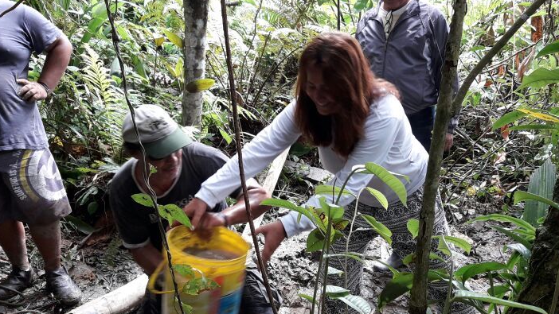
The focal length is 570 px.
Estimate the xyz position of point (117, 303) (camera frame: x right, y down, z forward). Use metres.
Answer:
(-0.85, 0.77, 2.94)

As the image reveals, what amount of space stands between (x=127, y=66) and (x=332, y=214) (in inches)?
169

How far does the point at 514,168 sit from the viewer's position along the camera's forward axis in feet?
16.7

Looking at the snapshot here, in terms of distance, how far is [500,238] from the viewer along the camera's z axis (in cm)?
445

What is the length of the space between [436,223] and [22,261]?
7.95 feet

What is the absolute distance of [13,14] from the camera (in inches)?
124

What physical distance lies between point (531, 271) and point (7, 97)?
2743 millimetres

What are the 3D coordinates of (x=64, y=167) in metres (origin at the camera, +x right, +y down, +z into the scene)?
(-1.59, 0.08, 4.19)

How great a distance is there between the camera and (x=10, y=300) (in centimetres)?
332

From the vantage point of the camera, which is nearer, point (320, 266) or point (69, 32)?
point (320, 266)

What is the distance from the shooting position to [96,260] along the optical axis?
3771 millimetres

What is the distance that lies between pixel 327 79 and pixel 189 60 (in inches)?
68.1

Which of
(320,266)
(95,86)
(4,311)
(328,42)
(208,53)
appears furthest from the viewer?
(208,53)

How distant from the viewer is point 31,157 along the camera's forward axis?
3142mm

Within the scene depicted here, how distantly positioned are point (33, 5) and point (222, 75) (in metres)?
1.74

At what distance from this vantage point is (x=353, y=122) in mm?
2330

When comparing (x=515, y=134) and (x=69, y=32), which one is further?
(x=515, y=134)

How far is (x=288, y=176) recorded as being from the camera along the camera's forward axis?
4900 mm

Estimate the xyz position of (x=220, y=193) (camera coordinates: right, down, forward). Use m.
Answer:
(-0.24, 0.15, 2.33)

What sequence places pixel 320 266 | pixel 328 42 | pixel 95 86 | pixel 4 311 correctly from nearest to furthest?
pixel 320 266, pixel 328 42, pixel 4 311, pixel 95 86

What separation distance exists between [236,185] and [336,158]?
0.51 metres

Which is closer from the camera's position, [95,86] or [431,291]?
[431,291]

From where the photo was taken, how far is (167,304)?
2146 mm
